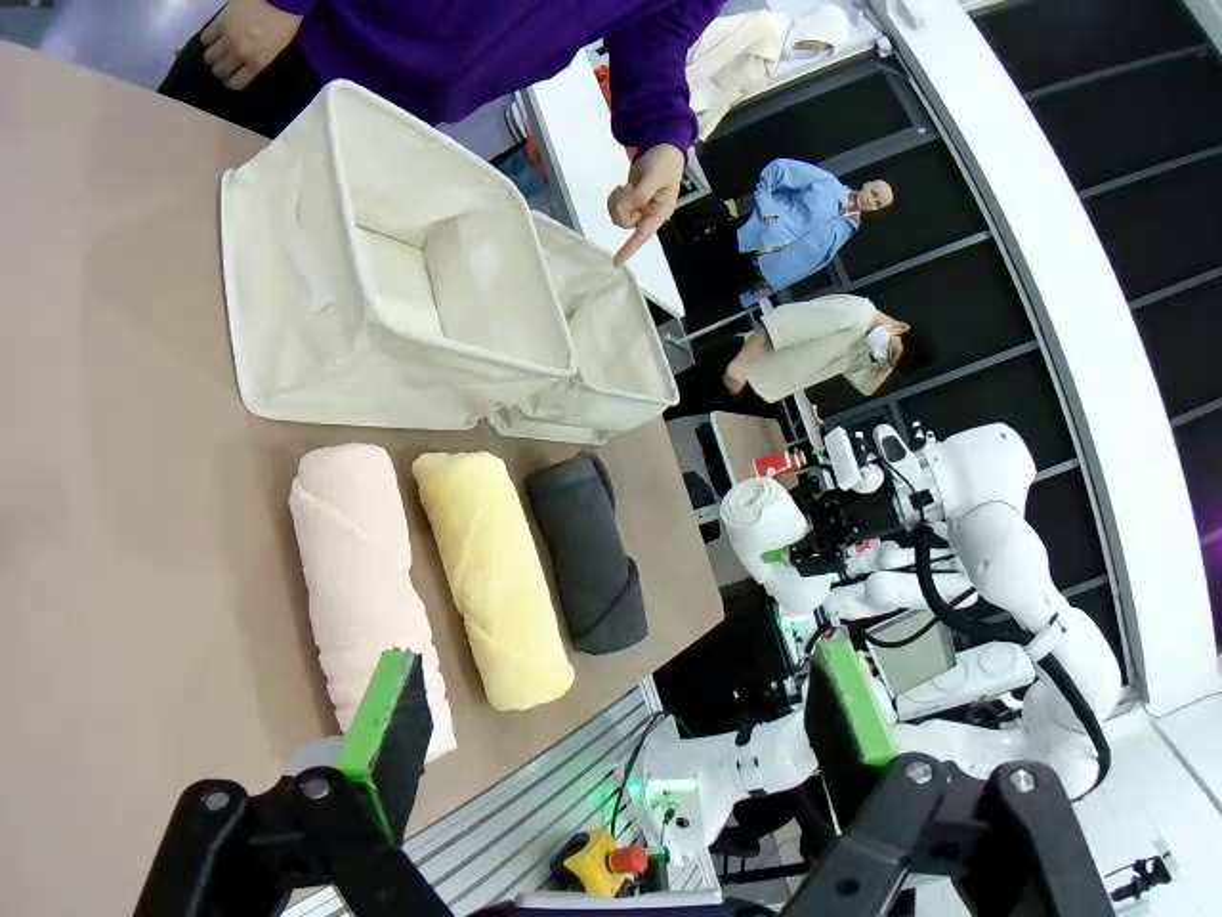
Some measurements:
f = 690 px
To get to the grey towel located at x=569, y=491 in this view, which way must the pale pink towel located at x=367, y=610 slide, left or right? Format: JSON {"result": "right"}
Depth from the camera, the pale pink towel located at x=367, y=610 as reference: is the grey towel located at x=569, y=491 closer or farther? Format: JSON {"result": "farther"}
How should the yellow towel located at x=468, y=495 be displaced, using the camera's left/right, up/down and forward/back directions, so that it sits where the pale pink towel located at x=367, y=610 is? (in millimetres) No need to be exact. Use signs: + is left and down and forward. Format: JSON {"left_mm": 38, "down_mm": 67, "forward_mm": -141}
